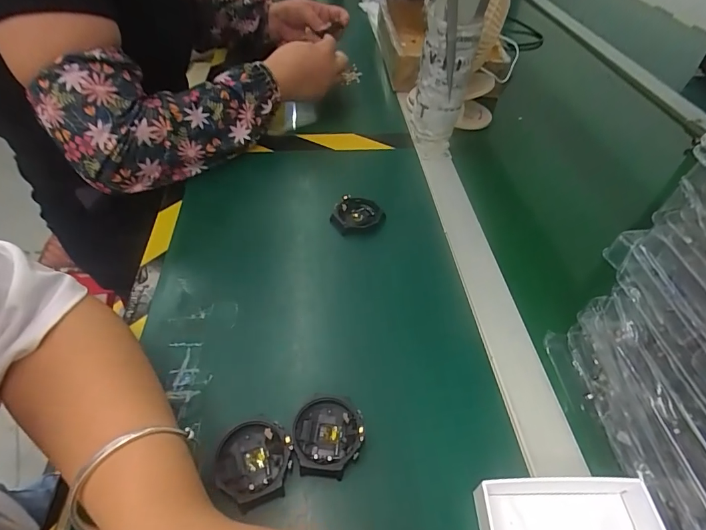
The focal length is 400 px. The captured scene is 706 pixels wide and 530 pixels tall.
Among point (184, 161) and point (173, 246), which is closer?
point (184, 161)

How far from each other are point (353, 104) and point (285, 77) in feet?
0.40

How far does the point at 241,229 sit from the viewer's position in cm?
52.9

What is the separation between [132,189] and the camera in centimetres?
44.7

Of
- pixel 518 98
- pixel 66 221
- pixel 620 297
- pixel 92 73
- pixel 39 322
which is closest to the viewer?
pixel 39 322

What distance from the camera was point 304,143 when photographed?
21.07 inches

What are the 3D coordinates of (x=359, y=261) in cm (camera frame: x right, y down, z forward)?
(0.8, -0.4, 52.4)

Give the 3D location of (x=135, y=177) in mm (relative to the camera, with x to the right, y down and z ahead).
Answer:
(-237, -95, 438)

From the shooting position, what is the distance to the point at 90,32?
1.268 feet

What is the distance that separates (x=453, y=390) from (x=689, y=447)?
1.227 feet

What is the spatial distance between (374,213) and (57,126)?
0.33 m

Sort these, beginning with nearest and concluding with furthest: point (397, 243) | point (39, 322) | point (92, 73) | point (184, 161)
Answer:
1. point (39, 322)
2. point (92, 73)
3. point (184, 161)
4. point (397, 243)

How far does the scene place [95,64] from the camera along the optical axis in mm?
387

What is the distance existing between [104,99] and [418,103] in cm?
34.4

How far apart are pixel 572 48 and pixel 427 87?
1.602 feet

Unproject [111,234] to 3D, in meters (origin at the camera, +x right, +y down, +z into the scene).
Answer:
(-0.396, -0.050, 0.660)

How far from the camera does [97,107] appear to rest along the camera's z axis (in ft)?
1.29

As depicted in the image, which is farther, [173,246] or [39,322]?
[173,246]

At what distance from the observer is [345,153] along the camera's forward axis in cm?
52.7

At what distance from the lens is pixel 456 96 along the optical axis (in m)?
0.47

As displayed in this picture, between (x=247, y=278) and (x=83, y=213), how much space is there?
293mm

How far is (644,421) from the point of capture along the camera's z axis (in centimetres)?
26.0
